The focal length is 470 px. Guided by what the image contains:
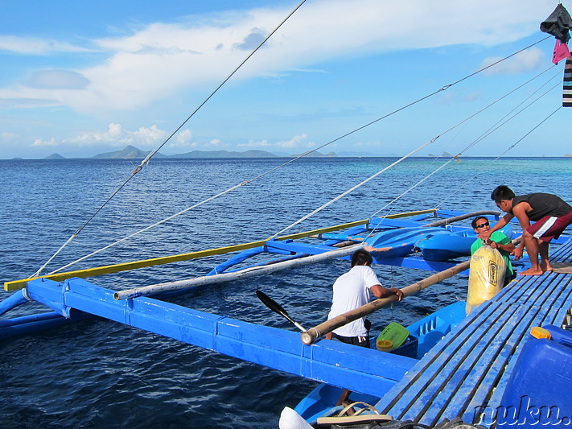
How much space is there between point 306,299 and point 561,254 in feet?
19.2

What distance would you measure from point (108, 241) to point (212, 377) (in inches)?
565

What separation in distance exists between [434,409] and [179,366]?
19.1 ft

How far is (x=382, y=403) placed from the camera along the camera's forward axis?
11.7ft

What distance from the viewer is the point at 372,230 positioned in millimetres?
14694

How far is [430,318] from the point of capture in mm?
8305

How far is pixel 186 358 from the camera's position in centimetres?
866

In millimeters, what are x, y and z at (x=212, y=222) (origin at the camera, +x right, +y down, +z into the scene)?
(-3998, 441, 25608)

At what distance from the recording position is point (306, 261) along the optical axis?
1003 cm

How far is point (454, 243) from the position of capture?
10389 millimetres

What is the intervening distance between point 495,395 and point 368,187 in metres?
47.8

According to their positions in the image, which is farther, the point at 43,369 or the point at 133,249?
the point at 133,249

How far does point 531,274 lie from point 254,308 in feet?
19.9

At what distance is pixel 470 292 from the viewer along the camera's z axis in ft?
22.5

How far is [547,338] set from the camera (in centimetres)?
300

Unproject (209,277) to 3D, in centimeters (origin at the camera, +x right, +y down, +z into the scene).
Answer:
(-134, 110, 819)

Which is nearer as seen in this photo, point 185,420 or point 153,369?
point 185,420

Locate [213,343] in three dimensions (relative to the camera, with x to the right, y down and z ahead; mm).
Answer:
(-921, 1640, 5967)

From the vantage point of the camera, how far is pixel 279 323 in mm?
10154

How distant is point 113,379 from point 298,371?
405cm

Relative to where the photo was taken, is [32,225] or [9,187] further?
[9,187]

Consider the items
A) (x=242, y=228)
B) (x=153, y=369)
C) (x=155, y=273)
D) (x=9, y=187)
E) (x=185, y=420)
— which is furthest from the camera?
(x=9, y=187)

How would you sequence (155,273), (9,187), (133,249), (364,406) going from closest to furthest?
(364,406) → (155,273) → (133,249) → (9,187)
